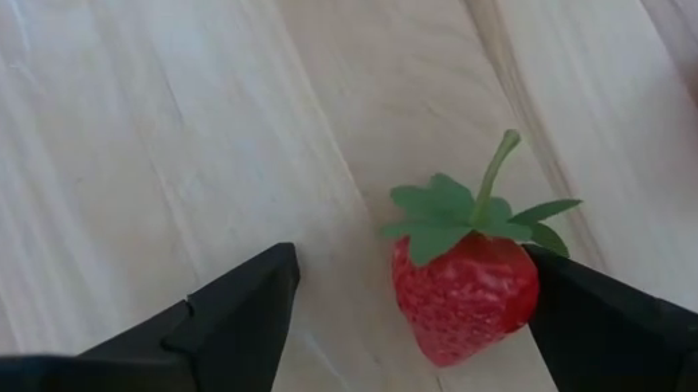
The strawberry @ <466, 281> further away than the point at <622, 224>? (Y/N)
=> N
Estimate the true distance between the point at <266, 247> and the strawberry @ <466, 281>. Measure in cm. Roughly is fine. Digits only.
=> 5
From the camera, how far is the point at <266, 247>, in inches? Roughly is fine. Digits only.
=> 4
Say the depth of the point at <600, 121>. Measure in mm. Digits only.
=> 112
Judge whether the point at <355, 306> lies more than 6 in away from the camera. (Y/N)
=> N
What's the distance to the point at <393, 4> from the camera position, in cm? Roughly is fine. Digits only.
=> 12
